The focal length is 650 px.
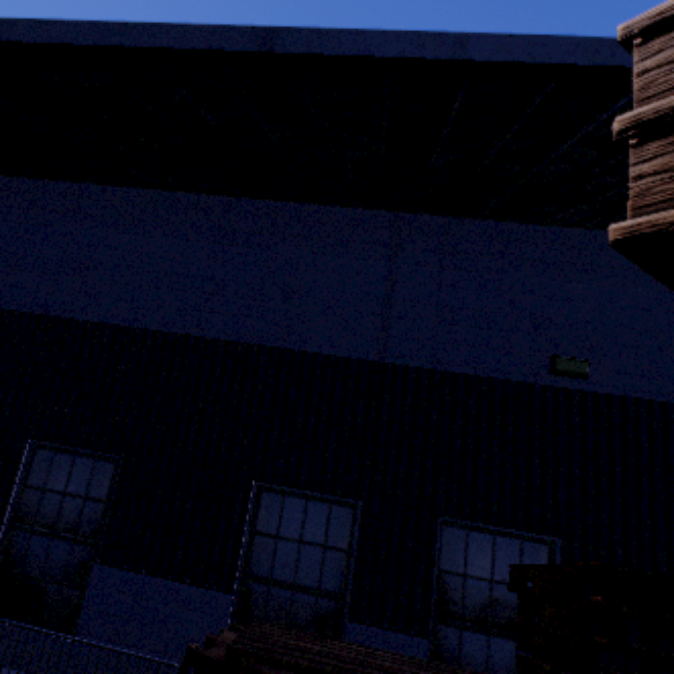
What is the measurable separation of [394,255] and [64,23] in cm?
684

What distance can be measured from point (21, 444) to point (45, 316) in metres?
2.09

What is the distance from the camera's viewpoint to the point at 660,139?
1.09m

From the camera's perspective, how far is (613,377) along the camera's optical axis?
9.76 metres

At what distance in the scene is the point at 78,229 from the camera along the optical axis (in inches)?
414

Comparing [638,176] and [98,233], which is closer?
[638,176]

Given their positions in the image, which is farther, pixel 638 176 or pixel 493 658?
pixel 493 658

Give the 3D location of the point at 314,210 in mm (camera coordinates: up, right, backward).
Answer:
(2081, -416, -10612)

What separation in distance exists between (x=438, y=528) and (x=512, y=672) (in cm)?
181

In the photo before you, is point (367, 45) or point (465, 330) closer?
point (367, 45)

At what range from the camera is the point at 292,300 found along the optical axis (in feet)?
33.2

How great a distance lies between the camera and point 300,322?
32.8 ft

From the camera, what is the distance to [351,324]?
9983 millimetres

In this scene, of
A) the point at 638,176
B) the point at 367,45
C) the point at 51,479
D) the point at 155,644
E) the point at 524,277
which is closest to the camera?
the point at 638,176

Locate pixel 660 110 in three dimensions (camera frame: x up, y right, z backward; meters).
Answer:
(0.35, 0.48, -1.08)

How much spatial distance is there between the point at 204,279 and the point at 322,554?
4442mm

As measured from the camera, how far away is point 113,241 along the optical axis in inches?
411

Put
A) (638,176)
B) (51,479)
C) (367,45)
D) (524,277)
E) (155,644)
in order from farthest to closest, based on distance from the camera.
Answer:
(524,277) > (51,479) > (155,644) > (367,45) > (638,176)

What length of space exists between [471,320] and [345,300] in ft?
6.04

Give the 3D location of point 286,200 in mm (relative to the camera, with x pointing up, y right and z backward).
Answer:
(2243, -871, -10514)

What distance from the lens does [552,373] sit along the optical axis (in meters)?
9.69

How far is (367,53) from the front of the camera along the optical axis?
404 centimetres

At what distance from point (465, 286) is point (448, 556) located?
384cm
